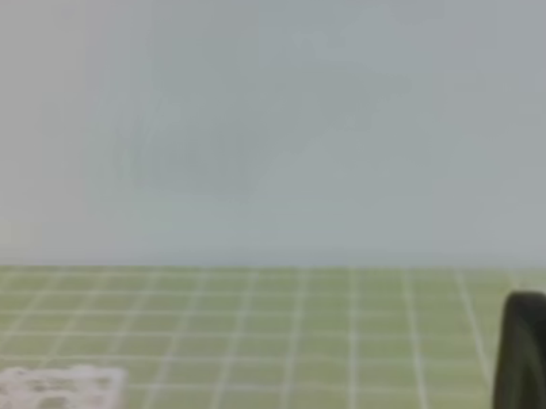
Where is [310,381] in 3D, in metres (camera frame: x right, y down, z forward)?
(0.027, 0.126, 0.592)

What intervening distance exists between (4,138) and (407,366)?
1.462 feet

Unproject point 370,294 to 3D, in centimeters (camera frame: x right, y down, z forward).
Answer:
(8.6, 7.9, 73.2)

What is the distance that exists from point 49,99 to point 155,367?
0.303 m

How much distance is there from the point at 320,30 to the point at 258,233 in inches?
7.98

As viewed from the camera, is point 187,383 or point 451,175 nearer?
point 187,383

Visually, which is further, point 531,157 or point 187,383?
point 531,157

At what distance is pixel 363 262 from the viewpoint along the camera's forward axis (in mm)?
788

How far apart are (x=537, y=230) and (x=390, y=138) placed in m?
0.157

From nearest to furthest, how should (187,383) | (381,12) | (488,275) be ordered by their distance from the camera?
(187,383) → (381,12) → (488,275)

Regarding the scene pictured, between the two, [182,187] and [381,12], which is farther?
[182,187]

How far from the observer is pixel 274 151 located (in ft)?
2.524

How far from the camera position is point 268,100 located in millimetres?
754

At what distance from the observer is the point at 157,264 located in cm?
81.2

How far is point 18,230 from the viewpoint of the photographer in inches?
32.58

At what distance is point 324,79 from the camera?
74.2 cm

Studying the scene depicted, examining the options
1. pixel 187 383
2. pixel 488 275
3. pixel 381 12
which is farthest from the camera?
pixel 488 275

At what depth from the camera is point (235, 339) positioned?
65.7 cm

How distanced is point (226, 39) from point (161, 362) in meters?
0.295

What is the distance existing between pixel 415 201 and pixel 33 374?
407mm

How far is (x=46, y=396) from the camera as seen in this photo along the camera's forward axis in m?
0.461

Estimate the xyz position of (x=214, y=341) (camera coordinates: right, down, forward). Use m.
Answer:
(-0.046, 0.109, 0.652)

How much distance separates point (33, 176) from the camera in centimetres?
80.7
